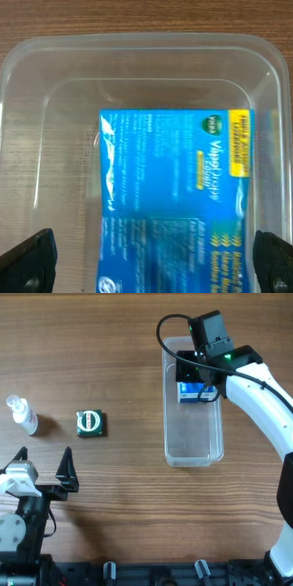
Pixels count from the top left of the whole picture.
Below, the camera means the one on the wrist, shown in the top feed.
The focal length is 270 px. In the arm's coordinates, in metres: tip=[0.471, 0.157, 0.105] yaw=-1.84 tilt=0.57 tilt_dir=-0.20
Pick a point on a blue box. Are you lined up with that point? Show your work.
Blue box: pixel (176, 203)
Spot straight below the gripper: (164, 225)
Gap right in the image: about 0.005 m
Gap up in the image: about 0.011 m
Image right, in the arm's axes = (cos(yaw), sin(yaw)) = (cos(-1.84), sin(-1.84)) = (-0.266, -0.964)
Image up, in the arm's axes = (-sin(yaw), cos(yaw)) = (0.964, -0.266)
Move = gap right * image right + gap up * image up = 0.005 * (-0.266, -0.964) + 0.011 * (0.964, -0.266) = (0.009, -0.008) m
Goal = tip + move = (0.471, 0.157) + (0.009, -0.008) = (0.480, 0.149) m
Length of the move = sqrt(0.009^2 + (-0.008)^2) = 0.012 m
Lined up (within 0.02 m)? 0.012 < 0.02, so yes
